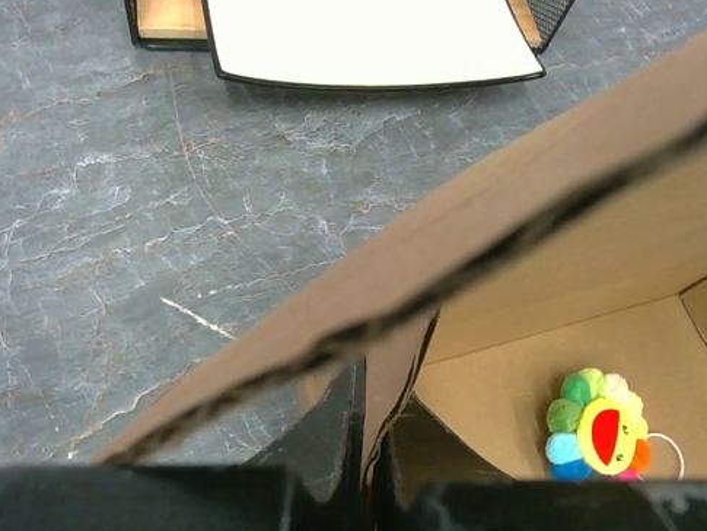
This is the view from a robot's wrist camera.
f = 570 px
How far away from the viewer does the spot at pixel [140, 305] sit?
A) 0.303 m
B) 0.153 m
A
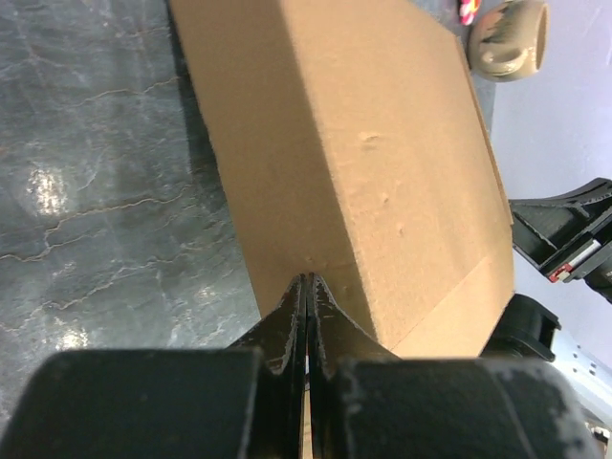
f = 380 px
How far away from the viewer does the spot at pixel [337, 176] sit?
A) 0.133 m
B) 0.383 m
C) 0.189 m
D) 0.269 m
A
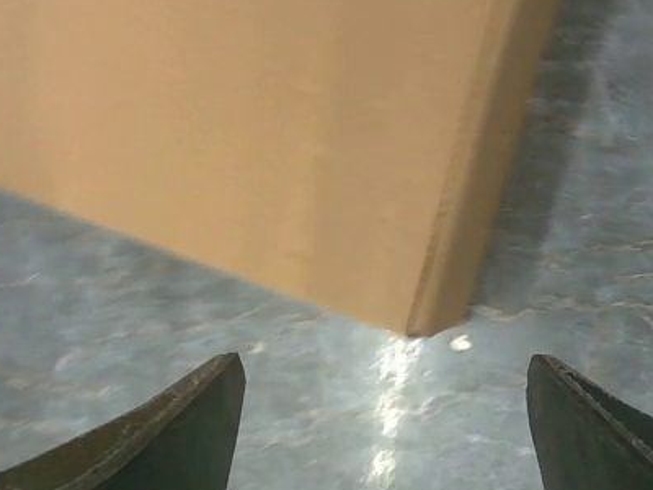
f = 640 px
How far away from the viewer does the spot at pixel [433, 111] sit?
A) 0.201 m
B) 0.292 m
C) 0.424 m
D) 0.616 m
A
